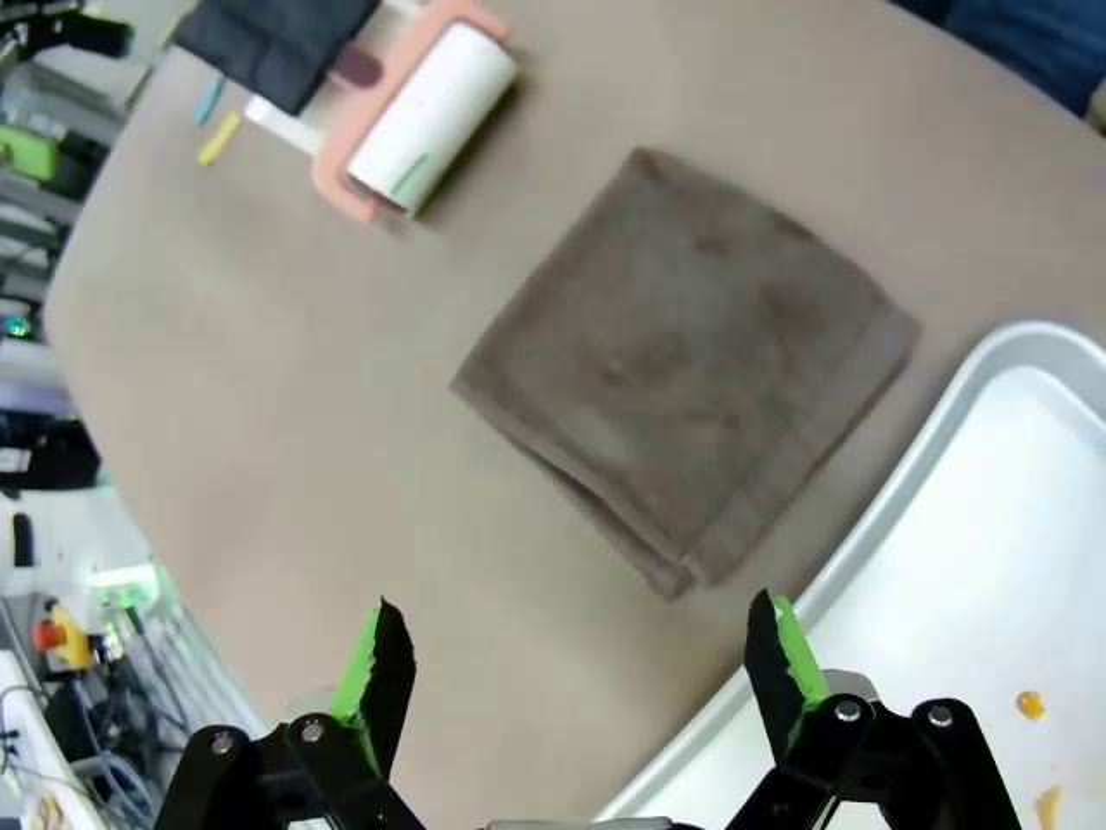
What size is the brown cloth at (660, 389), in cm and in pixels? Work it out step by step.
Physical size ≈ 16.8 cm
Opposite edges: (579, 489), (798, 223)
Apparent size = √((798 − 579)² + (489 − 223)²) = 345 px
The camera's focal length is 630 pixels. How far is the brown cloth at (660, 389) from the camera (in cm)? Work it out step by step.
Distance = focal length × physical size ÷ apparent size = 630 × 16.8 ÷ 345 = 30.7 cm
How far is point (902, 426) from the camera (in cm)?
23.8
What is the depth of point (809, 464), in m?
0.257
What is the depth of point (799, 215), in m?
0.266
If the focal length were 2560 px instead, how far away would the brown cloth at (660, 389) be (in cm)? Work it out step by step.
Distance = focal length × physical size ÷ apparent size = 2560 × 16.8 ÷ 345 = 124.7 cm
